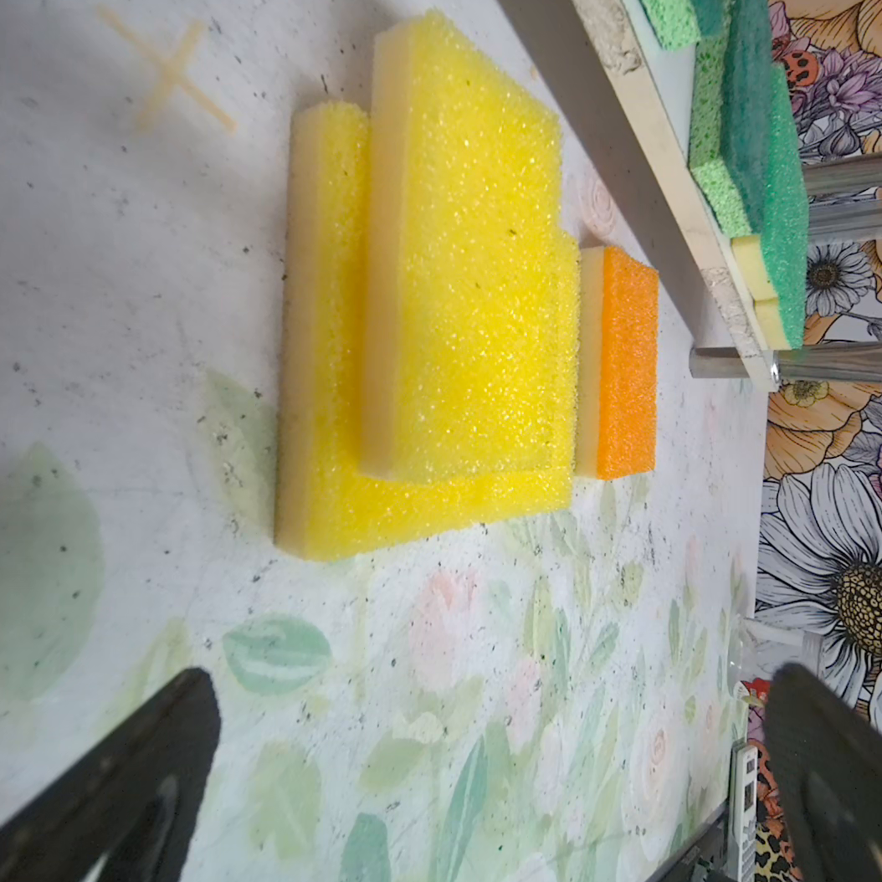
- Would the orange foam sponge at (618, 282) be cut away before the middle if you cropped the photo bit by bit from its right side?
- yes
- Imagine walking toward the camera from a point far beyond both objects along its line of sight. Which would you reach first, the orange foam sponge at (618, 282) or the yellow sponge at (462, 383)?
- the orange foam sponge
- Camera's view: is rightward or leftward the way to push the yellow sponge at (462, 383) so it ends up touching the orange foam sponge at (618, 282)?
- rightward
